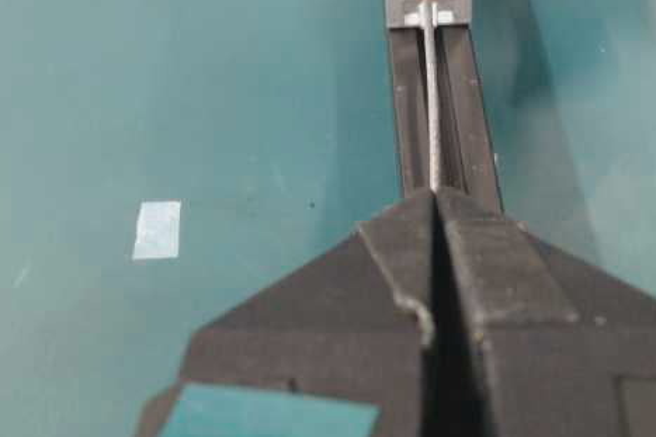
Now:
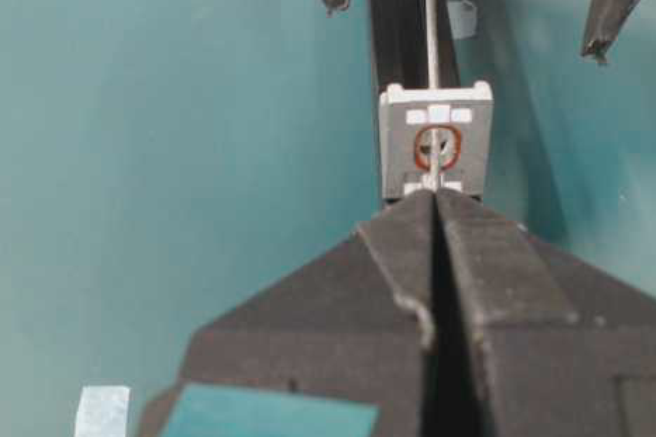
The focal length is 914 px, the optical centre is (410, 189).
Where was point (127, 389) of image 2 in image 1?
[178, 204]
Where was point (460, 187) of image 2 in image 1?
[451, 17]
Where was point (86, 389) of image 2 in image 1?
[144, 204]
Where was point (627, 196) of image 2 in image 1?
[606, 49]
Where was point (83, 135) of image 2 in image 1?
[130, 13]
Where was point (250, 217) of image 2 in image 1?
[276, 73]
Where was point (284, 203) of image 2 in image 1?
[305, 61]
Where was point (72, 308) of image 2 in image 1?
[128, 145]
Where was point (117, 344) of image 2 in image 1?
[167, 171]
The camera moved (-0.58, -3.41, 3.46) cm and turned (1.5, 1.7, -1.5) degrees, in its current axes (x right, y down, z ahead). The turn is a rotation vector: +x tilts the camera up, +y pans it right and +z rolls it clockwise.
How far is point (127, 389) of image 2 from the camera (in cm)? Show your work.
Same point in image 1: (178, 204)
Lens distortion: small
Without the rotation = (178, 204) rotated by (-1.5, -1.7, 1.5) degrees = (148, 222)
Shift in y = 222 - 389 = -167 px
Pixels from centre = 222 - 189 = 33 px
Depth = (focal length * move down - pixels from centre * move ahead) / shift = (914 * (-3.41) - 33 * 3.46) / (-167) = (-3116.74 - 114.18) / (-167) = -3230.92 / (-167) = 19.3 cm
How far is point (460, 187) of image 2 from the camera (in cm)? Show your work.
Same point in image 1: (451, 17)
Lens distortion: small
Without the rotation = (451, 17) rotated by (-1.5, -1.7, 1.5) degrees = (428, 43)
Shift in y = 43 - 187 = -144 px
Pixels from centre = 43 - 189 = -146 px
Depth = (focal length * move down - pixels from centre * move ahead) / shift = (914 * (-3.41) - (-146) * 3.46) / (-144) = (-3116.74 - (-505.16)) / (-144) = -2611.58 / (-144) = 18.1 cm
